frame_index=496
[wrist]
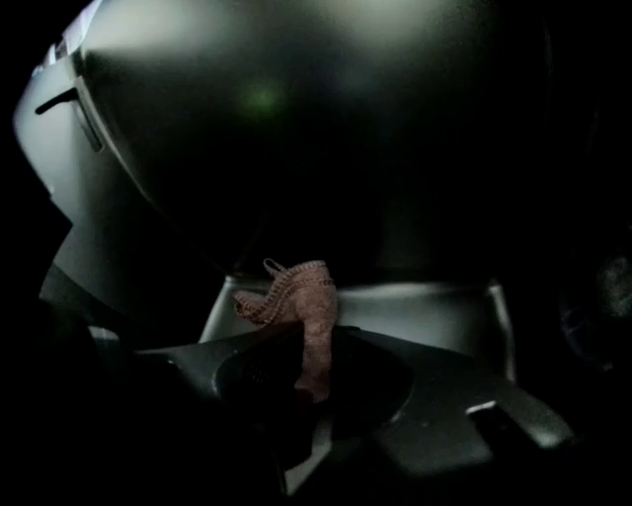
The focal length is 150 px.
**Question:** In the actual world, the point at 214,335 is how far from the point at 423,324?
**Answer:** roughly 21.0 centimetres

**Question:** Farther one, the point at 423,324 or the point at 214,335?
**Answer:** the point at 214,335

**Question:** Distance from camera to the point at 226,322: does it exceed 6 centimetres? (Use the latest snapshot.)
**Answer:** yes

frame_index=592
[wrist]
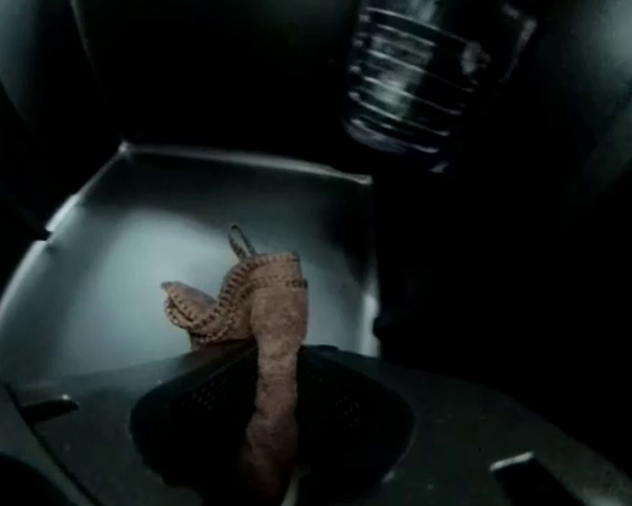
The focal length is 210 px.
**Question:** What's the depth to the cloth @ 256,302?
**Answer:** roughly 9.8 centimetres

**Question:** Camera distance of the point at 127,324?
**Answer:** roughly 10.5 centimetres

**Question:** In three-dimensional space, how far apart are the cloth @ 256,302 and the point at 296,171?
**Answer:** roughly 13.7 centimetres

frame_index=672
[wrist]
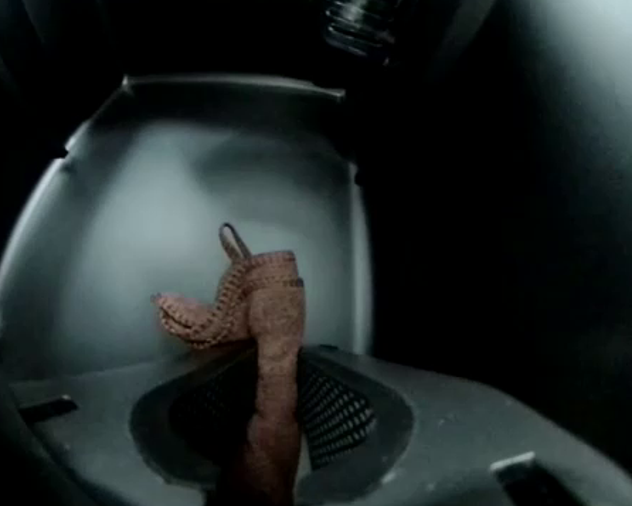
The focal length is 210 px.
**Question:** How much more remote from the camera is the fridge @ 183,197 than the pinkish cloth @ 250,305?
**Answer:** roughly 3.5 centimetres

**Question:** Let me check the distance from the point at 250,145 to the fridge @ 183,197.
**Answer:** roughly 7.3 centimetres

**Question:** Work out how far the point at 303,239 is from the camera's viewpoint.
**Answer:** roughly 14.9 centimetres

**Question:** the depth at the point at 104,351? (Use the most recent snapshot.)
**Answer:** roughly 9.1 centimetres

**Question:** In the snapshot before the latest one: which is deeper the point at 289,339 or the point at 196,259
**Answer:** the point at 196,259

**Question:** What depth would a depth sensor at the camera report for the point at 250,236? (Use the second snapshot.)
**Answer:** roughly 15.4 centimetres

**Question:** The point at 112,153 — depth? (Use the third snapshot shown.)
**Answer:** roughly 13.0 centimetres

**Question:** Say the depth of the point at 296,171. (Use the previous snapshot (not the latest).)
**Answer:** roughly 19.1 centimetres

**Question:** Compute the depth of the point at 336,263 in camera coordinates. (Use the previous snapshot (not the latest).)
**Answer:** roughly 15.7 centimetres

